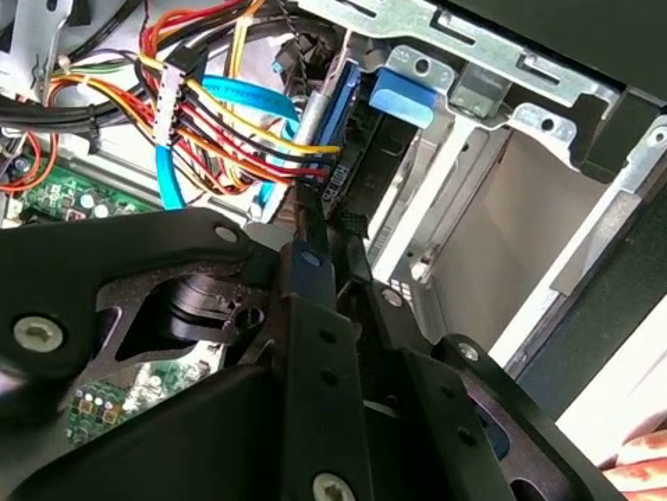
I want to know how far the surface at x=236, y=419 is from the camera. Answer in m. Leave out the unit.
0.076

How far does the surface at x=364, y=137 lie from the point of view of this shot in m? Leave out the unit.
0.158

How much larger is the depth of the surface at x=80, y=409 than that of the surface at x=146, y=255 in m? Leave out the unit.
0.292

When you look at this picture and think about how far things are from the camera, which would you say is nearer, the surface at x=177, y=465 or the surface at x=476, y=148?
surface at x=177, y=465

